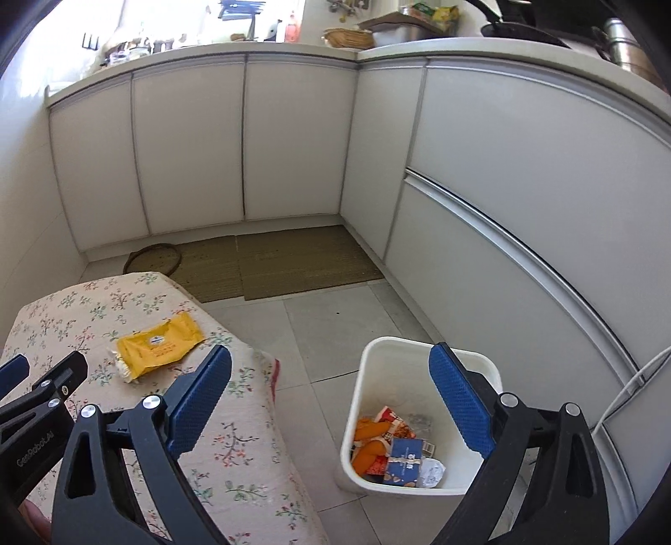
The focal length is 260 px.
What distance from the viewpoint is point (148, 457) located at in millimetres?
40

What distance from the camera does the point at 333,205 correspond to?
1072mm

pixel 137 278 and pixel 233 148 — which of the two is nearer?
pixel 137 278

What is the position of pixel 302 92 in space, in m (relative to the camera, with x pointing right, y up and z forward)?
(-0.096, 0.643, 0.729)

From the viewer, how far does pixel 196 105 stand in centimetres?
62.5

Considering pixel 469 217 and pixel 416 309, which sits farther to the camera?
pixel 416 309

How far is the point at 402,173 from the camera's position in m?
0.652

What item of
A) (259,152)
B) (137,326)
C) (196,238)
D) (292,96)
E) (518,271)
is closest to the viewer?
(137,326)

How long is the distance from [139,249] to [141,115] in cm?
55.5

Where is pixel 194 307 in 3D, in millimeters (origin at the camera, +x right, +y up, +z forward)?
(-226, -51, 386)

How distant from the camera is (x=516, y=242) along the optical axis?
0.367 meters

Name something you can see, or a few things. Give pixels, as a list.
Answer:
- white bin [357, 419]

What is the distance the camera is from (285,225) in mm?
1075

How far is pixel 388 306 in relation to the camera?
0.812 metres

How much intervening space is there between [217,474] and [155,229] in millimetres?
949

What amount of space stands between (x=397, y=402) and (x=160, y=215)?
0.985 metres

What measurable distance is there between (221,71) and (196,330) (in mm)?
798

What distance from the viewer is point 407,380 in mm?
410
